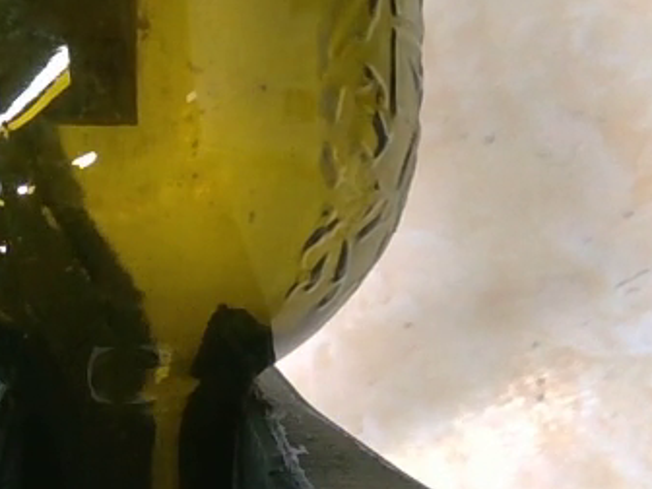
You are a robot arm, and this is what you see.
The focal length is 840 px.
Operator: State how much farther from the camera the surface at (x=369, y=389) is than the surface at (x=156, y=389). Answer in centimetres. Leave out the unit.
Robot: 22.7
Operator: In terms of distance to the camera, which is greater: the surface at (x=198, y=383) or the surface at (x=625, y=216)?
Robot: surface at (x=625, y=216)
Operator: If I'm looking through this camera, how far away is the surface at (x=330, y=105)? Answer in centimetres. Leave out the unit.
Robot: 9.2
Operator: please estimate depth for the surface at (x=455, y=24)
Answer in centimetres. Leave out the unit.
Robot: 30.9
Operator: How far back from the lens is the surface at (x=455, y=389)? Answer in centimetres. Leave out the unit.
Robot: 31.7
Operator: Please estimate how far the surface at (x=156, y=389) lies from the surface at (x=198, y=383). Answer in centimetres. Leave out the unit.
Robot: 0.5
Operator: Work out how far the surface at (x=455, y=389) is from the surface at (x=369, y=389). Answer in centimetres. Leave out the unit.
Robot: 3.0
